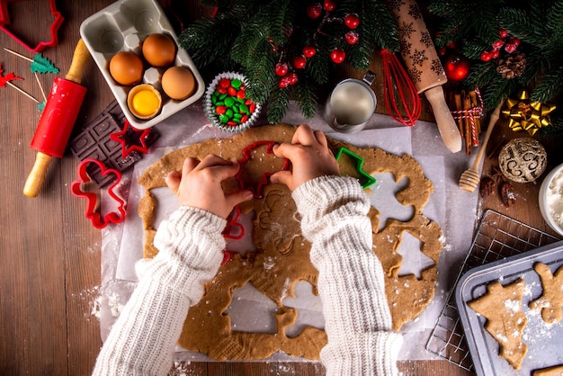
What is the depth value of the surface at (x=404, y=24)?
78 cm
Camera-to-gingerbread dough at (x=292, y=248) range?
80 cm
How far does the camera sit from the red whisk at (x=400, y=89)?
80 cm
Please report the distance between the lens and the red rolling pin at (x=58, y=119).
77 cm
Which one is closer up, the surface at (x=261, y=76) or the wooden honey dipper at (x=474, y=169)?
the surface at (x=261, y=76)
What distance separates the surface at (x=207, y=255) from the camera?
72 cm
